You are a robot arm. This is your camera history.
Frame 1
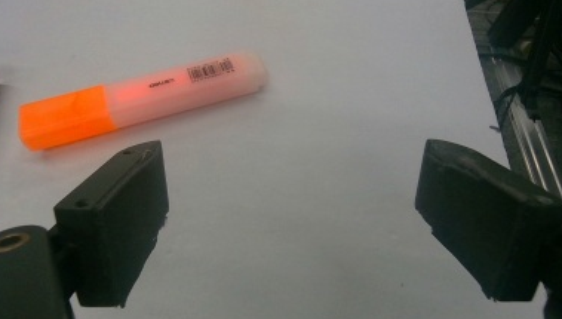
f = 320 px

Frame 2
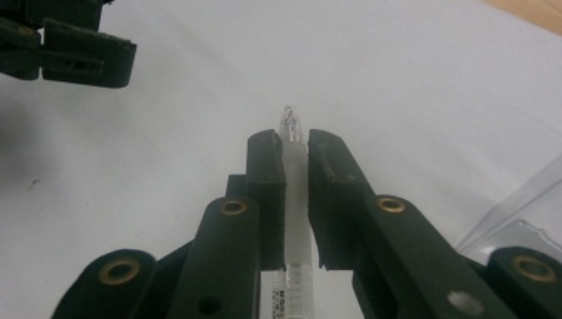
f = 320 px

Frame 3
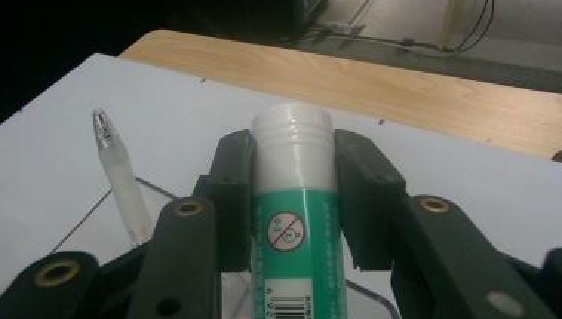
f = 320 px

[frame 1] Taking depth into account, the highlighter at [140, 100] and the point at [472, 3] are 130.2 cm apart.
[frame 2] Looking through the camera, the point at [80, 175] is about 18.5 cm away.
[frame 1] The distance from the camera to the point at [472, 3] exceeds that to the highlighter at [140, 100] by 96.2 cm.
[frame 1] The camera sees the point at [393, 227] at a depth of 14.0 cm.
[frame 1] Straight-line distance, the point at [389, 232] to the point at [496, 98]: 115.3 cm.
